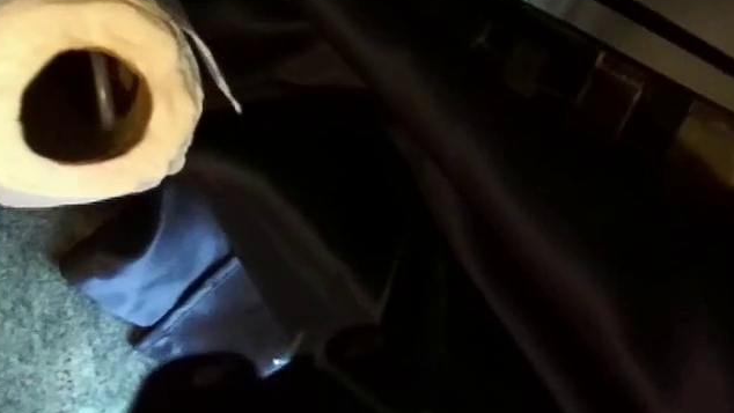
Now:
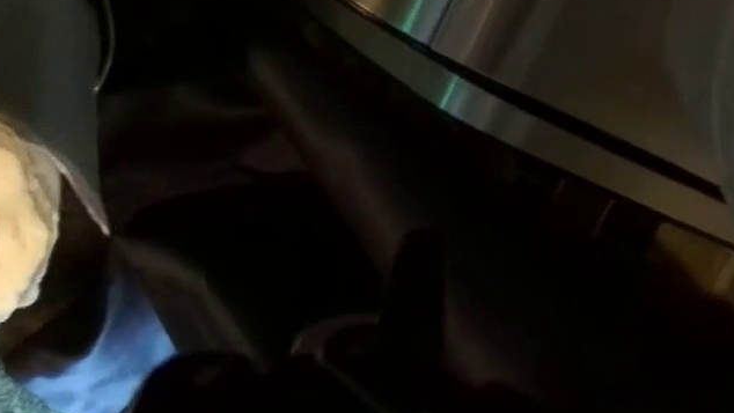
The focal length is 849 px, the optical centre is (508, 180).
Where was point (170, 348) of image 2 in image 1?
[220, 249]
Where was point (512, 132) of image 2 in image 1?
[583, 20]
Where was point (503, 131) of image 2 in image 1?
[575, 18]
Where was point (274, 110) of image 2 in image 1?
[320, 22]
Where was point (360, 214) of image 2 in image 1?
[415, 113]
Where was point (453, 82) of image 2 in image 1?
out of view
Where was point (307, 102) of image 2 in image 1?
[353, 13]
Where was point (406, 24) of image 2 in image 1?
out of view
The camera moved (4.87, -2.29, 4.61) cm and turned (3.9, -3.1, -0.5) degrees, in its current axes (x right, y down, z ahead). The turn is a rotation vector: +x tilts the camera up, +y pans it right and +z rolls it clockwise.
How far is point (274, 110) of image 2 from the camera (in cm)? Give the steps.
Same point in image 1: (320, 22)
Lens distortion: small
With the camera's turn undone = (320, 22) rotated by (-3.9, 3.1, 0.5) degrees = (370, 81)
Shift in x = 370 - 274 = 96 px
Pixels from centre = 370 - 508 = -138 px
Depth = (focal length × move right - pixels from centre × move ahead) / shift = (849 × 4.87 - (-138) × 4.61) / 96 = (4134.63 - (-636.18)) / 96 = 4770.81 / 96 = 49.7 cm
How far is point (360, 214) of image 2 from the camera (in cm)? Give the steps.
Same point in image 1: (415, 113)
Lens distortion: small
With the camera's turn undone = (415, 113) rotated by (-3.9, 3.1, 0.5) degrees = (462, 171)
Shift in x = 462 - 360 = 102 px
Pixels from centre = 462 - 508 = -46 px
Depth = (focal length × move right - pixels from centre × move ahead) / shift = (849 × 4.87 - (-46) × 4.61) / 102 = (4134.63 - (-212.06)) / 102 = 4346.69 / 102 = 42.6 cm
